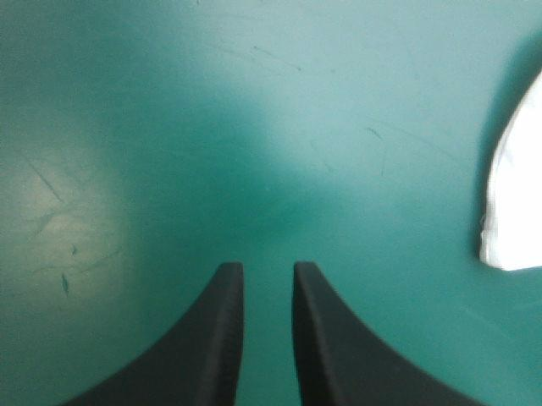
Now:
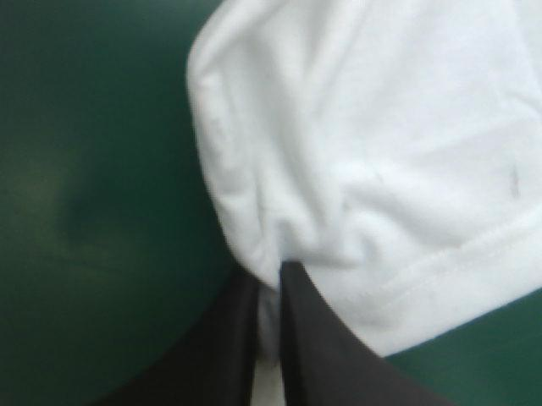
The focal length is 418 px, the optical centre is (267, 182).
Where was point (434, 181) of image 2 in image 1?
out of view
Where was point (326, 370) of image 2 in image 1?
on the gripper
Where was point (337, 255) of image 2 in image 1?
out of view
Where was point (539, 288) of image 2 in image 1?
out of view
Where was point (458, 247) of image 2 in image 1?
out of view
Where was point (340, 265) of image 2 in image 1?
out of view
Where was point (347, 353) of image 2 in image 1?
on the gripper
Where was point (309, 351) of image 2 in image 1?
on the gripper
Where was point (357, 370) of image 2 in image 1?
on the gripper
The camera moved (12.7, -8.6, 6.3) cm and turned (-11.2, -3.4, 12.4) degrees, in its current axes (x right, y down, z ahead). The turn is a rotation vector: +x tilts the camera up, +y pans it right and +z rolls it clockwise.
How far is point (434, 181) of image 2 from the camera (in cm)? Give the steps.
Same point in image 1: out of view, so can't triangulate
Depth ~ 11.2 cm
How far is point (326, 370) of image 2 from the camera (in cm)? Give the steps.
Same point in image 1: it moves with the camera, so can't triangulate
Depth ~ 6.7 cm
